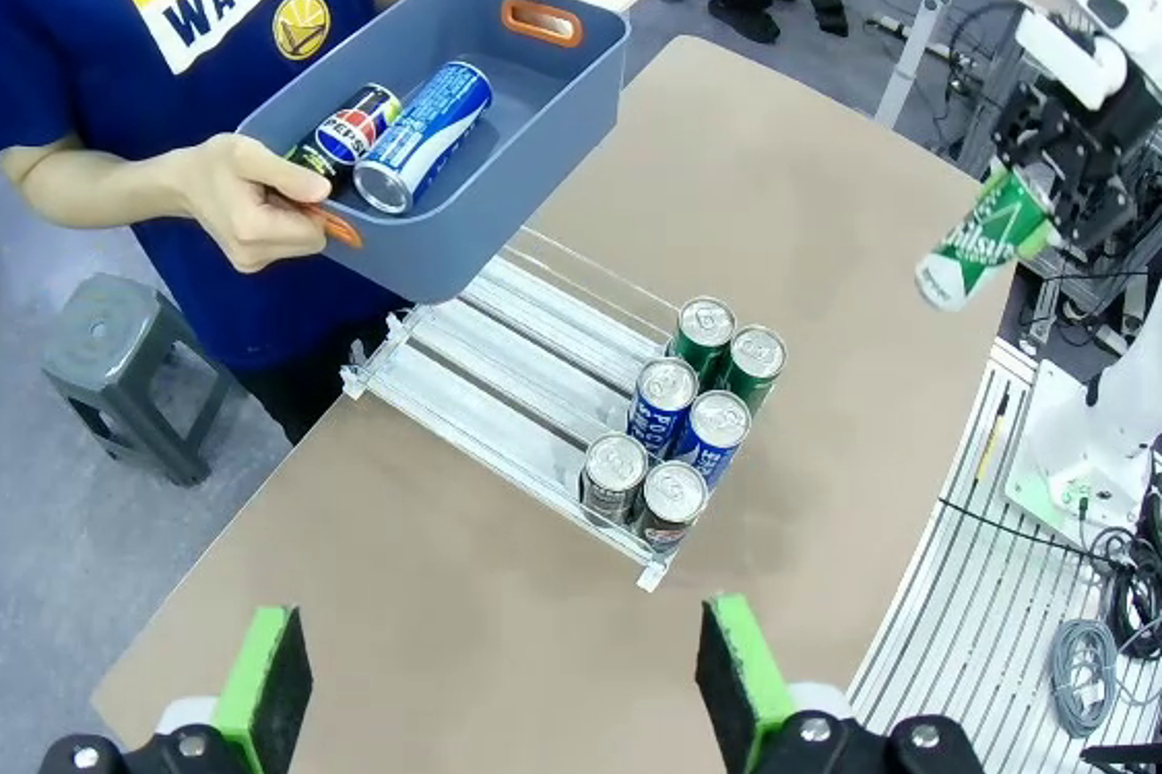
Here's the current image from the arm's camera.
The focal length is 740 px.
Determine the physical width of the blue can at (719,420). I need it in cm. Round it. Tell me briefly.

To fit around the blue can at (719,420), the fingers should spread 5 cm.

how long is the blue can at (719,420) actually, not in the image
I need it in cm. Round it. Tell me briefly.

The longest visible dimension of the blue can at (719,420) is 7 cm.

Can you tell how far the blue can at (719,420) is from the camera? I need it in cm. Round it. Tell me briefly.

The z-distance from the camera to the blue can at (719,420) is 59 cm.

